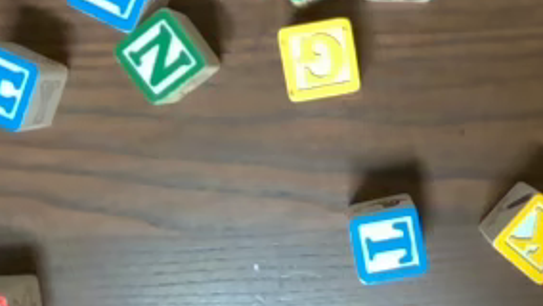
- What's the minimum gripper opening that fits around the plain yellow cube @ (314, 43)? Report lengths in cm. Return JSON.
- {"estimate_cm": 3.1}
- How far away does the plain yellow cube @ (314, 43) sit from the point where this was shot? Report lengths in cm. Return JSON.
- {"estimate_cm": 25.4}
